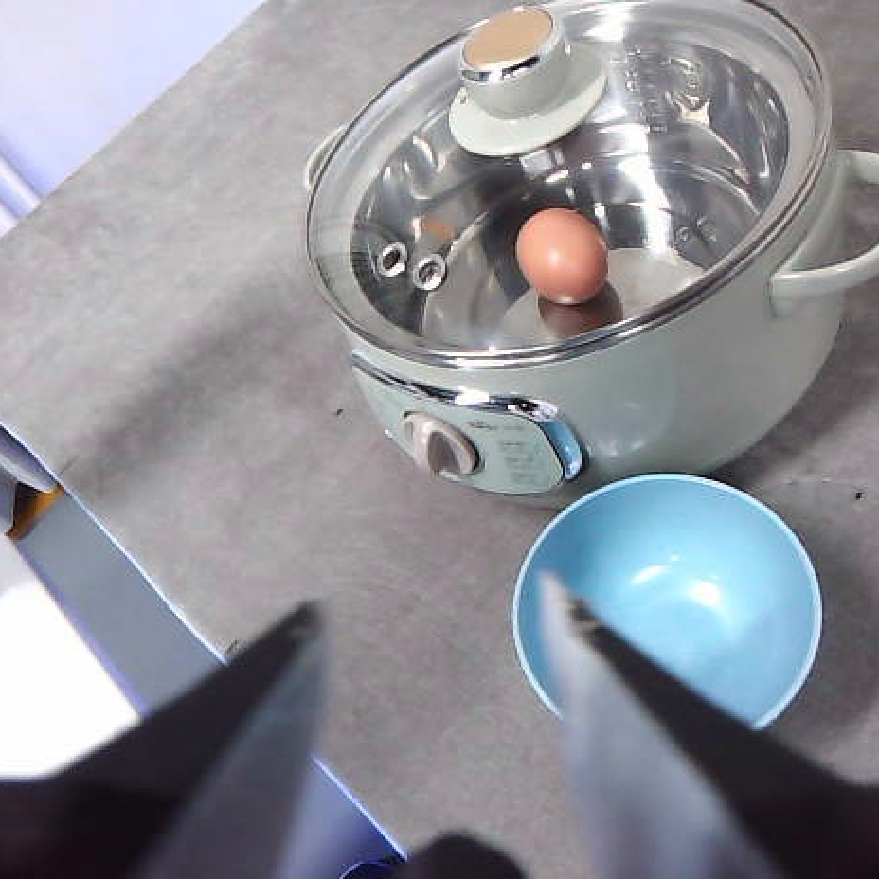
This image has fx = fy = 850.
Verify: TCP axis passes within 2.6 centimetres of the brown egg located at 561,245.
No
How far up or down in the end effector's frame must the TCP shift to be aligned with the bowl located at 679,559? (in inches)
Down: 4.5 inches
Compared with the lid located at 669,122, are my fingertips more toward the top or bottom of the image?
Bottom
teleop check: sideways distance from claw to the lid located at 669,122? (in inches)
Right: 4.5 inches
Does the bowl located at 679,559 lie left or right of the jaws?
Right
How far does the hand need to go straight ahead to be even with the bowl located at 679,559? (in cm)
22.8 centimetres
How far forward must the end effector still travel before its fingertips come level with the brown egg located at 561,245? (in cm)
31.7 centimetres
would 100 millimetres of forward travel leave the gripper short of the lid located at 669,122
Yes
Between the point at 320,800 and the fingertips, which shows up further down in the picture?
The point at 320,800
